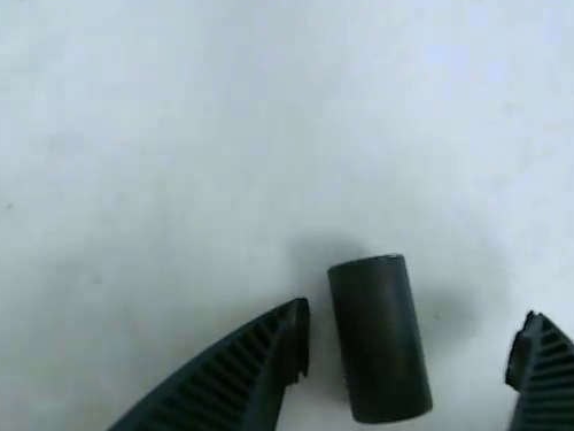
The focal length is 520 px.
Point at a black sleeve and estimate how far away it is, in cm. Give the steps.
Pixel: (380, 338)
Edge pixels: (364, 259), (394, 422)
Apparent size = √((394 - 364)² + (422 - 259)²) = 166 px
Actual size ≈ 4.2 cm
Depth = focal length · actual size / apparent size = 520 · 4.2 / 166 = 13.2 cm
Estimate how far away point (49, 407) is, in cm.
14.1
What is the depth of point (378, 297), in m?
0.135
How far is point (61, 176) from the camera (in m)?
0.145
